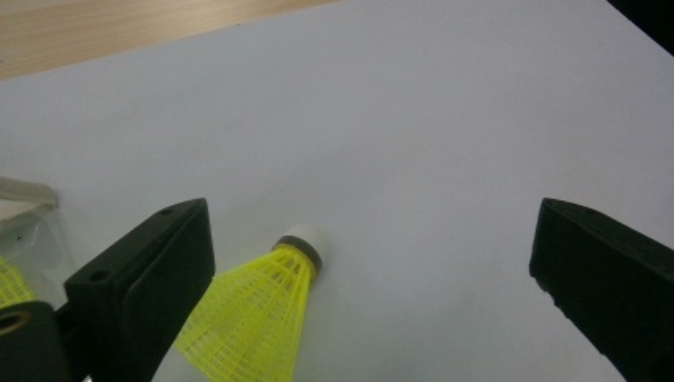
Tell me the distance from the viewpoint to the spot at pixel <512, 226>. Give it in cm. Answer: 22.6 cm.
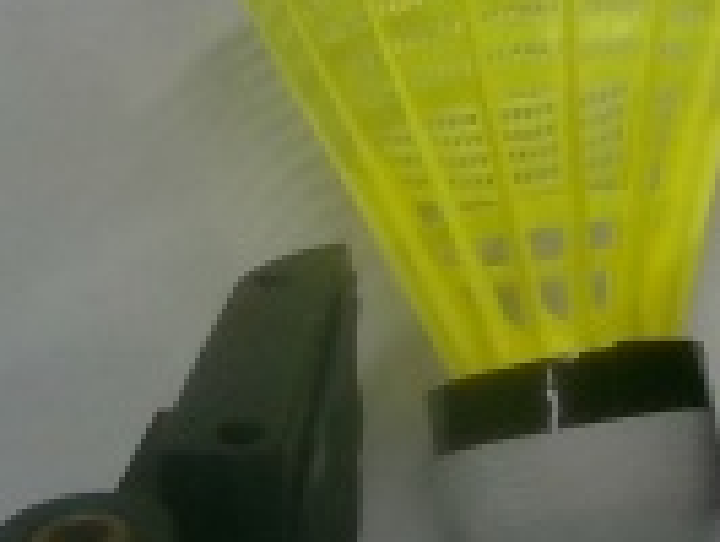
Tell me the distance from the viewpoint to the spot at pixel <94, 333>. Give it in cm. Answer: 12.2 cm.
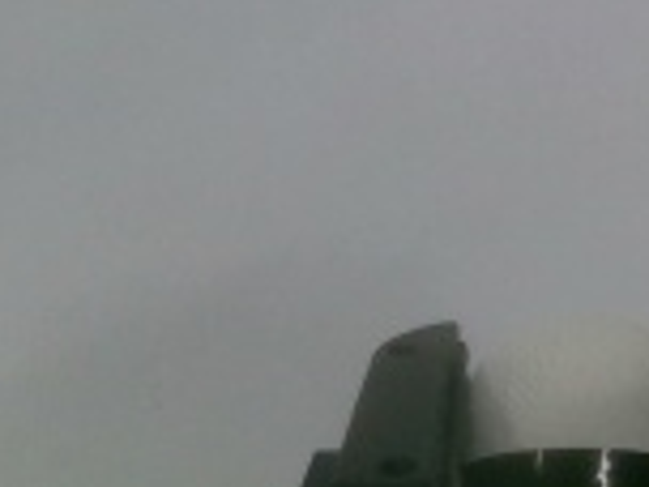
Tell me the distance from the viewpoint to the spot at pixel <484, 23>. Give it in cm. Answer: 17.1 cm.
